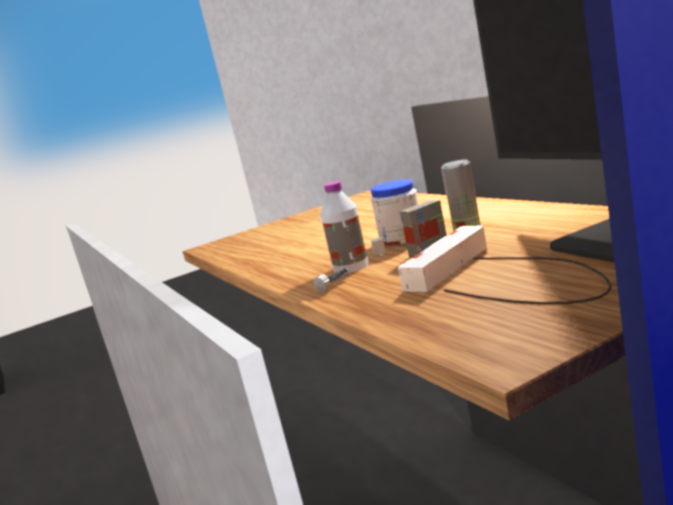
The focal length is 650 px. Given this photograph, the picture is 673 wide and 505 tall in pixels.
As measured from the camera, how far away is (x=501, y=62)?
3.622 ft

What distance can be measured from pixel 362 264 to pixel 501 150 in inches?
12.81

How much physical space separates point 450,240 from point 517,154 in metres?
0.221

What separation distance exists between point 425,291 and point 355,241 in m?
0.213

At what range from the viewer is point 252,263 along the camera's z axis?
53.96 inches

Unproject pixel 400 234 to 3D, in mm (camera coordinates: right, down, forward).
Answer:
(120, -33, 1224)

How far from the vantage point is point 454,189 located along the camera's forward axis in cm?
118.5

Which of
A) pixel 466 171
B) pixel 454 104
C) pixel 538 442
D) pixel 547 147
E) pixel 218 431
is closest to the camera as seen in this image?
pixel 218 431

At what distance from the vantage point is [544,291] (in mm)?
866

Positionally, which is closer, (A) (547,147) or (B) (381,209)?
(A) (547,147)

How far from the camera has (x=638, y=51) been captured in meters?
0.412

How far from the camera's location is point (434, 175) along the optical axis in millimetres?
1965

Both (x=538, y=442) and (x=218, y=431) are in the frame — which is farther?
(x=538, y=442)

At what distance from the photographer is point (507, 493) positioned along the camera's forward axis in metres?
1.901

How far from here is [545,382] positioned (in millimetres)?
658

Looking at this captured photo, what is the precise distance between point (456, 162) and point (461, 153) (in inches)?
25.69

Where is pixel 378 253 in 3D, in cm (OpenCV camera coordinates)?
(7.7, 0.1, 120.6)

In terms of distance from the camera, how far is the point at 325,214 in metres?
1.125

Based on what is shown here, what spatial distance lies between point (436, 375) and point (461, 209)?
1.698 feet

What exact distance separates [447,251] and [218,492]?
19.13 inches

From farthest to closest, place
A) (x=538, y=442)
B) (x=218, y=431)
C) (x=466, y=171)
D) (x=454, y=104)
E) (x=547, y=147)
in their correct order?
1. (x=538, y=442)
2. (x=454, y=104)
3. (x=466, y=171)
4. (x=547, y=147)
5. (x=218, y=431)

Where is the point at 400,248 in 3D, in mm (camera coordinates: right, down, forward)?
(120, -7, 1220)

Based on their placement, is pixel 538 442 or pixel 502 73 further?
pixel 538 442
